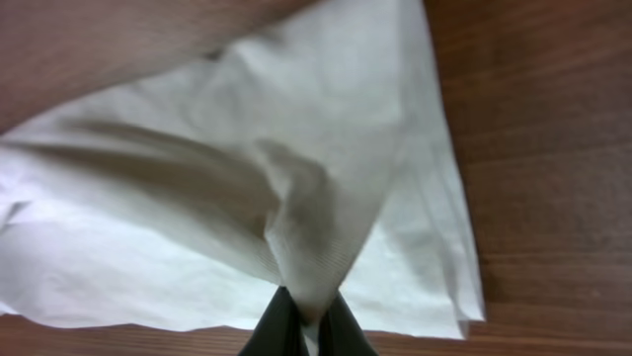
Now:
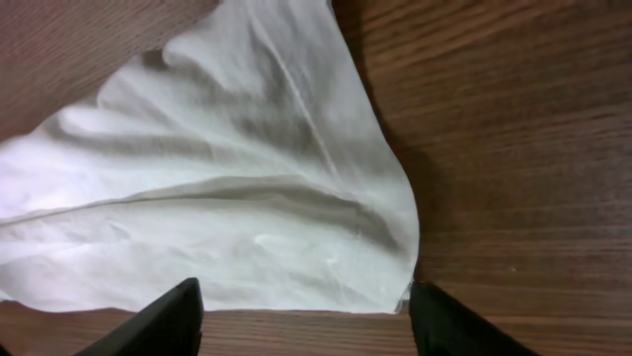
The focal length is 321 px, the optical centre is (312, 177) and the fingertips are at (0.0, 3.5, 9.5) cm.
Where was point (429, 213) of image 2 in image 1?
[509, 234]
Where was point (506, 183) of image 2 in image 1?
[599, 206]
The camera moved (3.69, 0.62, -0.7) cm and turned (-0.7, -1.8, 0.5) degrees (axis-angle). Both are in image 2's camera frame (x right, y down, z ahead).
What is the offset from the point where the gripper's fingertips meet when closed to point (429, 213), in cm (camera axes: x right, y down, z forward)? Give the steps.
In image 1: (509, 234)
Lens distortion: small
Corrected for the turn = (509, 234) rotated by (0.7, 1.8, -0.5) degrees = (523, 229)
Shift in x = 523 - 429 = 94 px
Pixels from centre = 523 - 312 = 211 px
Depth = (focal length * move right - pixels from centre * move ahead) / shift = (321 * 3.69 - 211 * (-0.7)) / 94 = (1184.49 - (-147.7)) / 94 = 1332.19 / 94 = 14.2 cm
Right of the camera = (x - centre x) * depth / focal length = (429 - 312) * 14.2 / 321 = 5.2 cm
Down from the camera = (y - centre y) * depth / focal length = (213 - 177) * 14.2 / 321 = 1.6 cm
From the fingertips = (right, down, depth) - fingertips = (5.2, 1.6, 14.2) - (0.0, 3.5, 9.5) = (5.2, -1.9, 4.7) cm
Between the fingers? no
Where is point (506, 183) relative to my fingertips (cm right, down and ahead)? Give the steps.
In image 1: (599, 206)
Lens distortion: small
Corrected for the turn = (599, 206) rotated by (0.7, 1.8, -0.5) degrees = (618, 200)
Shift in x = 618 - 506 = 112 px
Pixels from centre = 618 - 312 = 306 px
Depth = (focal length * move right - pixels from centre * move ahead) / shift = (321 * 3.69 - 306 * (-0.7)) / 112 = (1184.49 - (-214.2)) / 112 = 1398.69 / 112 = 12.5 cm
Right of the camera = (x - centre x) * depth / focal length = (506 - 312) * 12.5 / 321 = 7.6 cm
Down from the camera = (y - centre y) * depth / focal length = (183 - 177) * 12.5 / 321 = 0.2 cm
From the fingertips = (right, down, depth) - fingertips = (7.6, 0.2, 12.5) - (0.0, 3.5, 9.5) = (7.6, -3.3, 3.0) cm
Between the fingers? no
